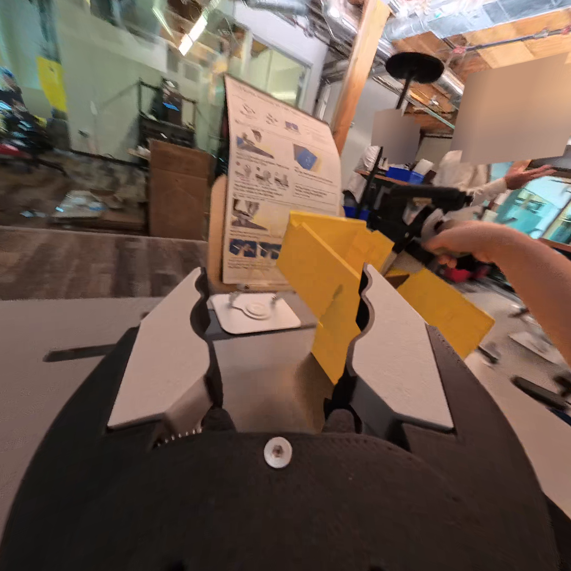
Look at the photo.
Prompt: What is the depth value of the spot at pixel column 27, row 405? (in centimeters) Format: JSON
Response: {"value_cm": 33.3}

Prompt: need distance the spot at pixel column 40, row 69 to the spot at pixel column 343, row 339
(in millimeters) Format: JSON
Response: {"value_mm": 8162}

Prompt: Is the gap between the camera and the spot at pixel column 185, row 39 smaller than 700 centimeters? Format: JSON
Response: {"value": true}

